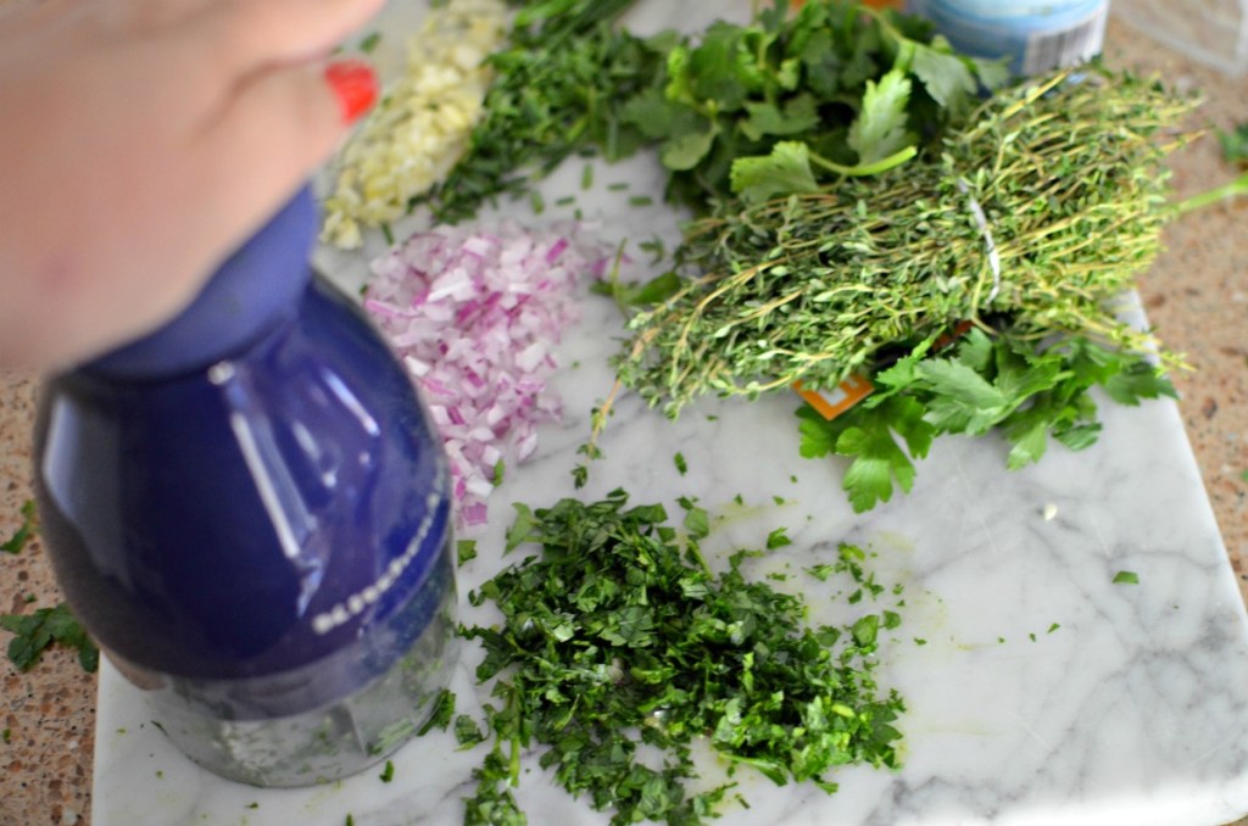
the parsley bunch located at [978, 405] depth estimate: 54.2 cm
